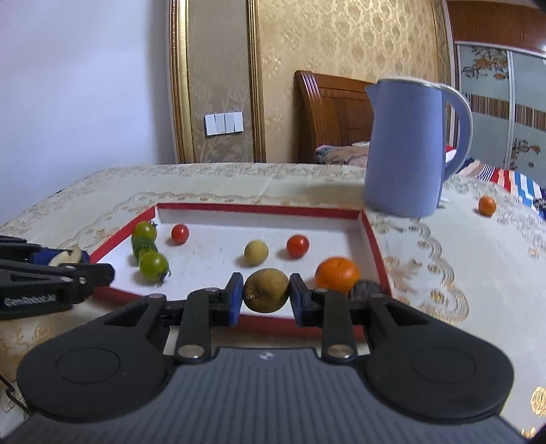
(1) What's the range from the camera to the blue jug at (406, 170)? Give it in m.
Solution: 0.363 m.
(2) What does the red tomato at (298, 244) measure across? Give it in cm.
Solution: 2.7 cm.
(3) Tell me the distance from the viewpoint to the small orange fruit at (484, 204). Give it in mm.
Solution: 364 mm.
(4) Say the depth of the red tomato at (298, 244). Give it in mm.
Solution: 286 mm.
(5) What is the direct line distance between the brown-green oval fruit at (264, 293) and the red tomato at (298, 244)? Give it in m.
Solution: 0.162 m.
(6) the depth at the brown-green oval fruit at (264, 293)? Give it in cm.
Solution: 12.9 cm.
